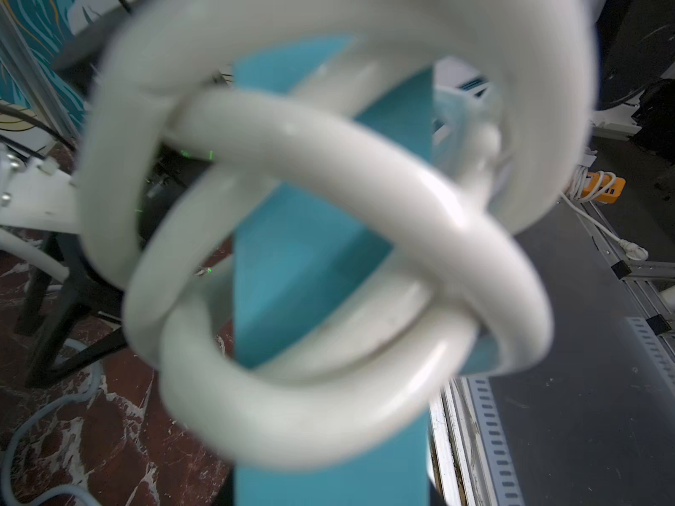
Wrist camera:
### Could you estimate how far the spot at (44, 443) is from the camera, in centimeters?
approximately 31.7 cm

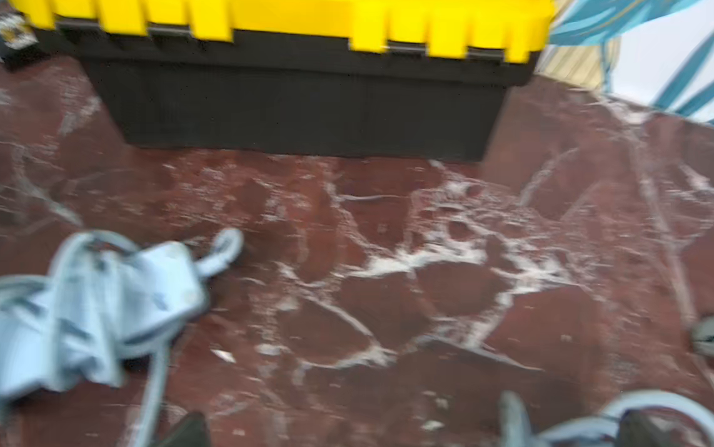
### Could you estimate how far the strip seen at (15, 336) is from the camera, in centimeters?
approximately 26.0 cm

